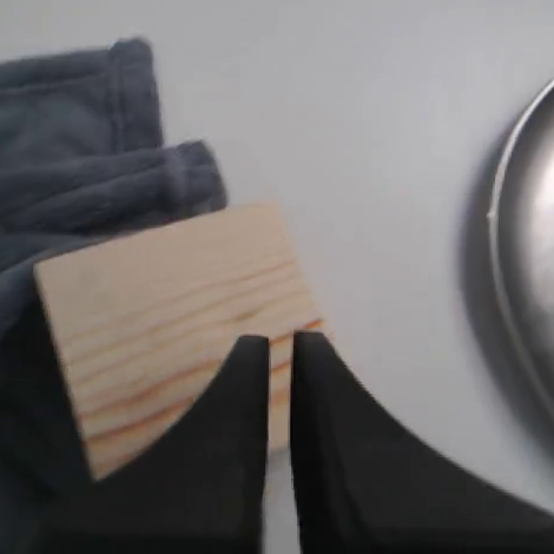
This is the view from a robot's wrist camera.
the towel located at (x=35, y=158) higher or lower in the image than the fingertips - higher
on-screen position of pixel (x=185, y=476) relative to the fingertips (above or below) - below
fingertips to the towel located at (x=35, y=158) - left by 11cm; up by 1cm; forward by 17cm
